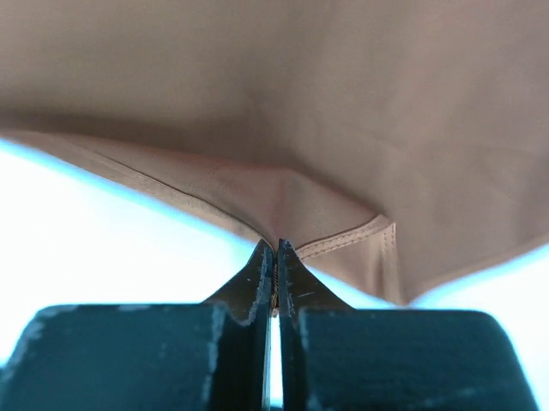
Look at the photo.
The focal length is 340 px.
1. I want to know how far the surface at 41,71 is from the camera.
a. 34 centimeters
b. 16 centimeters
b
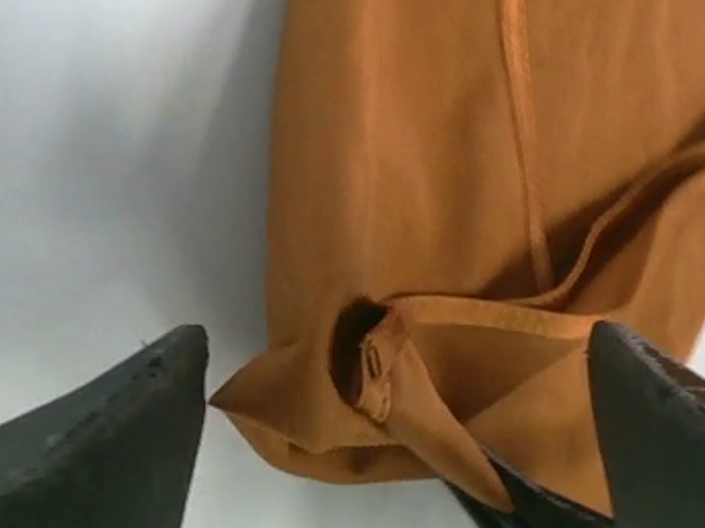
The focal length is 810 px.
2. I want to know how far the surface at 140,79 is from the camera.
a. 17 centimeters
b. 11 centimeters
a
